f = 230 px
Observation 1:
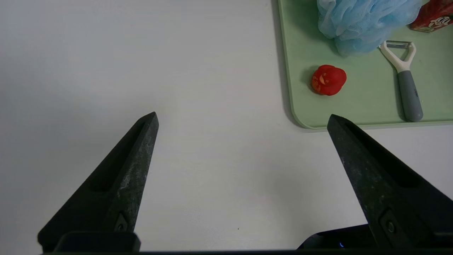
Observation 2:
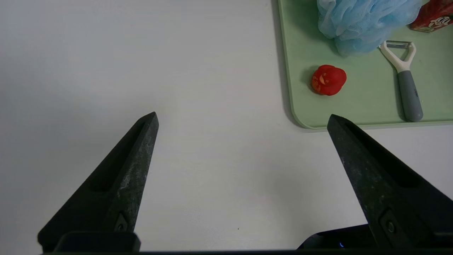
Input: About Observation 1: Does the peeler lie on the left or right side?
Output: right
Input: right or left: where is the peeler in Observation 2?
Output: right
